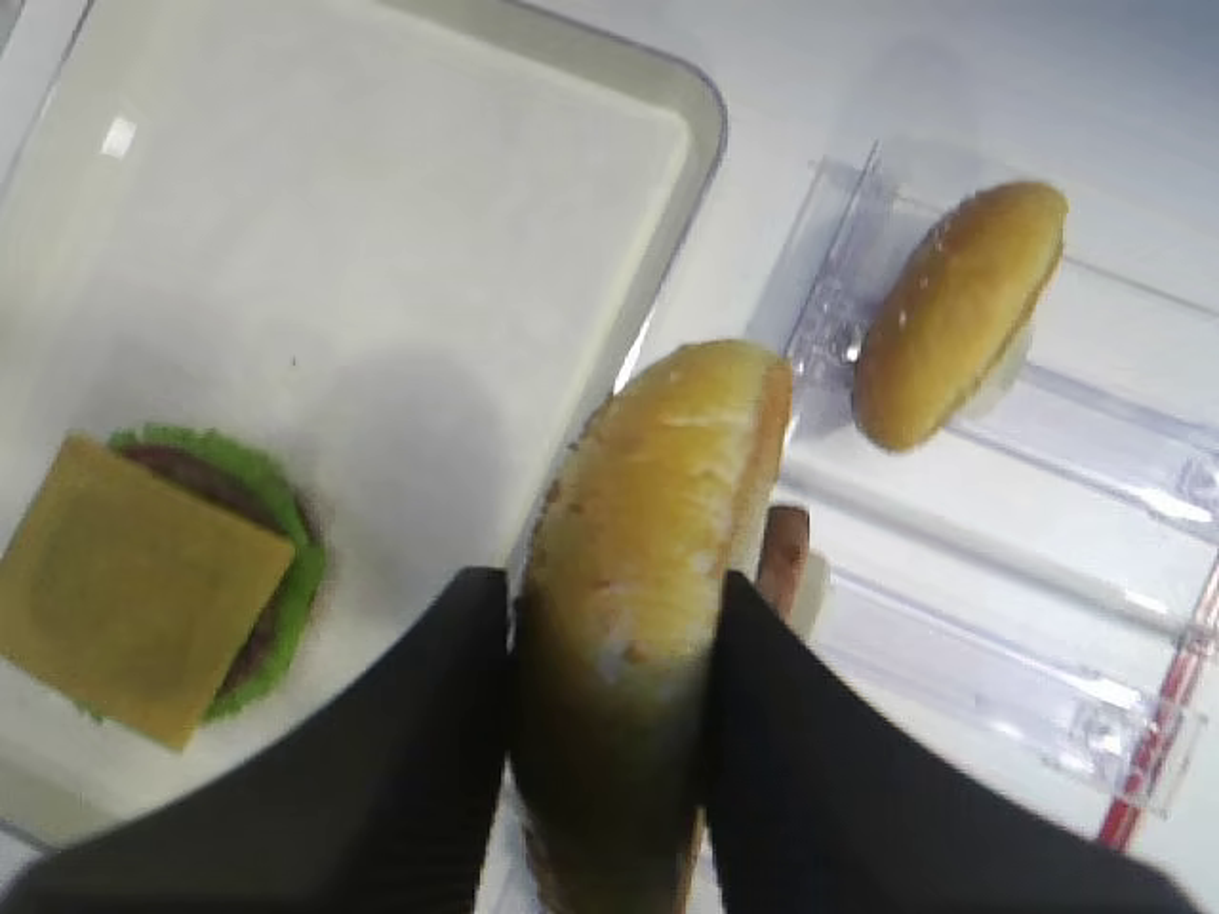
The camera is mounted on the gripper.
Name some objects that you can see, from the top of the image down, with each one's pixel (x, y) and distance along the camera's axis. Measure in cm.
1. white tray: [397, 252], 37.2 cm
2. brown burger patty: [176, 465], 33.7 cm
3. green lettuce: [259, 473], 34.6 cm
4. brown sausage: [785, 547], 27.0 cm
5. yellow cheese slice: [132, 595], 31.9 cm

